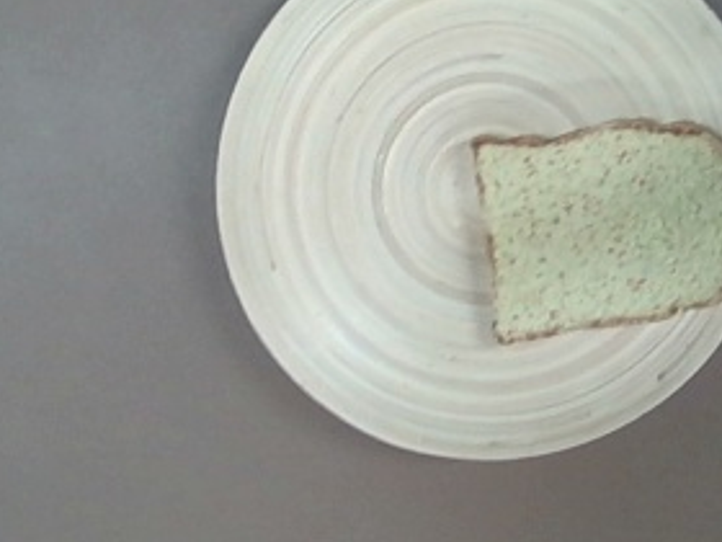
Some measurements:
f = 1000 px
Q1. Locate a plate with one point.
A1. (359, 207)

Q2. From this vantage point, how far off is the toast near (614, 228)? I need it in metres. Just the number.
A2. 0.545

